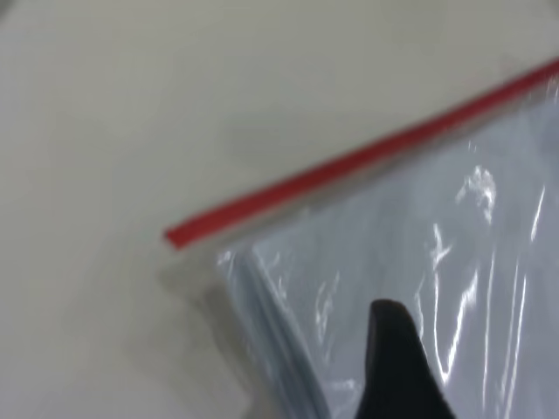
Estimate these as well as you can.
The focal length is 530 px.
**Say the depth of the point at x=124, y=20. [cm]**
~26.2 cm

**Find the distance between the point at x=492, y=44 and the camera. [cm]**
~29.0 cm

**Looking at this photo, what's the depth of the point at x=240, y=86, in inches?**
~10.0 in

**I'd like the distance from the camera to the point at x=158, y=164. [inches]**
~9.0 in

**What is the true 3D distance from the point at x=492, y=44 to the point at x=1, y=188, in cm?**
~25.0 cm

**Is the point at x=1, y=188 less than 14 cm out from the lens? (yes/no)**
No

